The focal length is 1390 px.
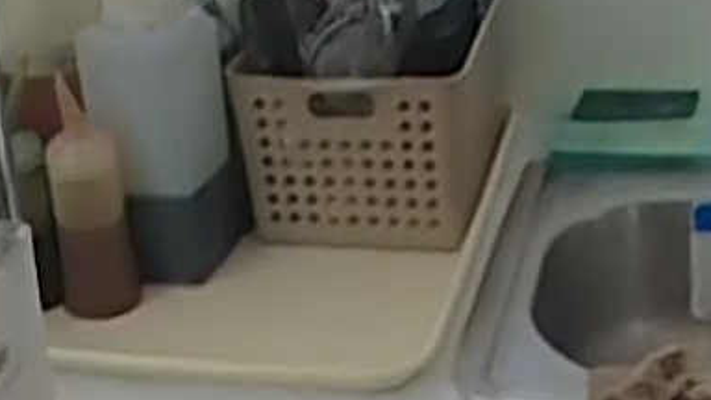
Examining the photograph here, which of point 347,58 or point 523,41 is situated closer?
point 347,58

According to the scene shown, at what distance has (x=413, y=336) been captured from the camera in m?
0.892

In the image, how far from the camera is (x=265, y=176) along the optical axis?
1003 mm

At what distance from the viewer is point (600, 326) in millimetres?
1031

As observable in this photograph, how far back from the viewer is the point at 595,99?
1.103m

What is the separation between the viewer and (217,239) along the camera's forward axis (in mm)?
1014

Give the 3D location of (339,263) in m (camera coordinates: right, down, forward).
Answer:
(-0.011, 0.046, 1.001)

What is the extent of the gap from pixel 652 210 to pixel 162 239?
0.364 metres

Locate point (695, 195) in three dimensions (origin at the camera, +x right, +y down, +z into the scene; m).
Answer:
(0.254, -0.003, 1.036)

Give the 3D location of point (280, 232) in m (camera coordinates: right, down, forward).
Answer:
(-0.055, 0.024, 1.019)

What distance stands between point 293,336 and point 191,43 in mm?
214

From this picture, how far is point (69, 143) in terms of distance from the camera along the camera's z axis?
0.912 meters

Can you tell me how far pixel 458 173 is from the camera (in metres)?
0.967

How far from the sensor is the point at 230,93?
974 mm

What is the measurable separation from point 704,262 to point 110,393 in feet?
1.467

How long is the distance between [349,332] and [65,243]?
0.656 feet

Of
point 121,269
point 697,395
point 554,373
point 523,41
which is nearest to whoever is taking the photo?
point 697,395

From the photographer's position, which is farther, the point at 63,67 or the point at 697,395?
the point at 63,67

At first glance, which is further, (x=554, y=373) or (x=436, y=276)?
(x=436, y=276)

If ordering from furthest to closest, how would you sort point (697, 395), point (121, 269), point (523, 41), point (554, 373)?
point (523, 41) → point (121, 269) → point (554, 373) → point (697, 395)

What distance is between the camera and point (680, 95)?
110.6cm

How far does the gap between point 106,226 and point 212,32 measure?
0.150 metres

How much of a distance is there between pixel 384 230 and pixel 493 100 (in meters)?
0.157
